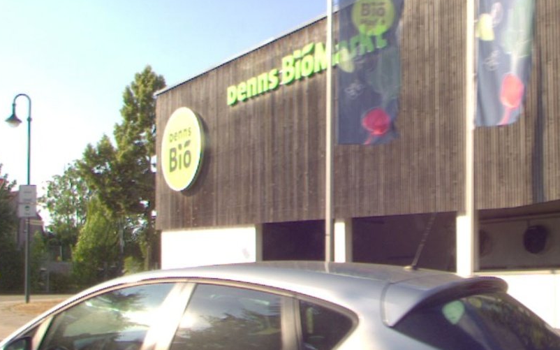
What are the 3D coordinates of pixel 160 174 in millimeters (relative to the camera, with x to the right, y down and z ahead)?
(-4814, 15, 28975)

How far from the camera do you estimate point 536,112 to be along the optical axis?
47.4ft

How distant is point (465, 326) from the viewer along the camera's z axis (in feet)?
7.81

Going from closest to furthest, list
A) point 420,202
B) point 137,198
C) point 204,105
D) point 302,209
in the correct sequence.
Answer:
point 420,202, point 302,209, point 204,105, point 137,198

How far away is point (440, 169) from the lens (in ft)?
54.2

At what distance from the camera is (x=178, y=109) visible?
28128 mm

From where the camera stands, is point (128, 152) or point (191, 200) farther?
point (128, 152)

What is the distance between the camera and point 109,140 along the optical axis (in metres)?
30.8

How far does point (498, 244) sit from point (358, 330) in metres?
20.0

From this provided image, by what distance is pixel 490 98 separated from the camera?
489 inches

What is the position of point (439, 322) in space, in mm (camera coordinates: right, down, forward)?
(590, 521, 2450)

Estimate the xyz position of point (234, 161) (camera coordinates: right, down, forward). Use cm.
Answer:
(-150, -43, 2433)

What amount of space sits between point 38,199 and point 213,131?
20.6 feet

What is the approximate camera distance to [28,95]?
24702 millimetres

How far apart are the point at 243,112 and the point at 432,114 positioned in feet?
28.6

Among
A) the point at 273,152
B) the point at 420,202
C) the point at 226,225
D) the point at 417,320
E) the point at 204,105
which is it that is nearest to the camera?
the point at 417,320

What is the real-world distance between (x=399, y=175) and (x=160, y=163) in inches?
542

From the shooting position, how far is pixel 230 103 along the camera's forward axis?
24739 mm

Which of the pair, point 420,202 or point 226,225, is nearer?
point 420,202

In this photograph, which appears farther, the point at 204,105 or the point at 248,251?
the point at 204,105

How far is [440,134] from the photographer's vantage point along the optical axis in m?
16.6

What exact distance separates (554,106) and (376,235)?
45.5 ft

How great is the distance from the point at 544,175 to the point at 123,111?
72.2 ft
